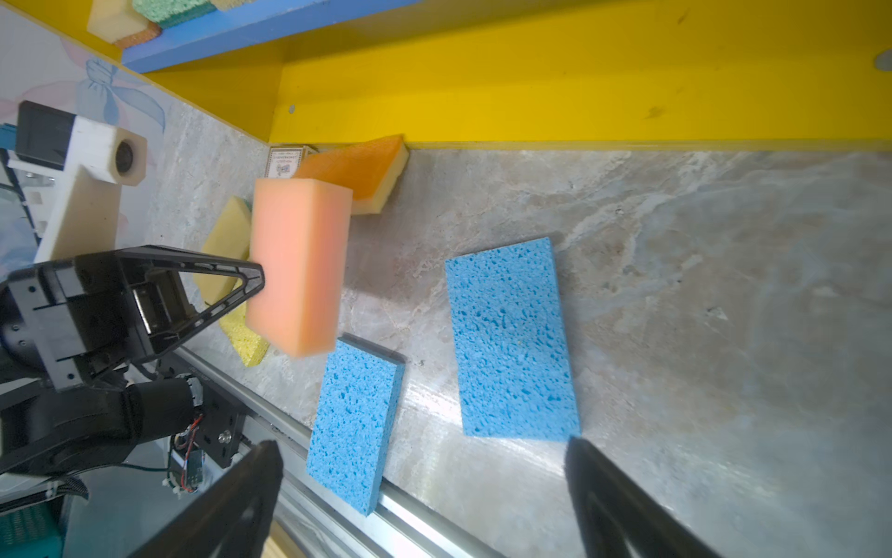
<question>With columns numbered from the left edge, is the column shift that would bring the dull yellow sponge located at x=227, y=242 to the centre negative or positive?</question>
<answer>Positive</answer>
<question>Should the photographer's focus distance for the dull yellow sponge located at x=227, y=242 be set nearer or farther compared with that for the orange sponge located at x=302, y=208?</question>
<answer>Farther</answer>
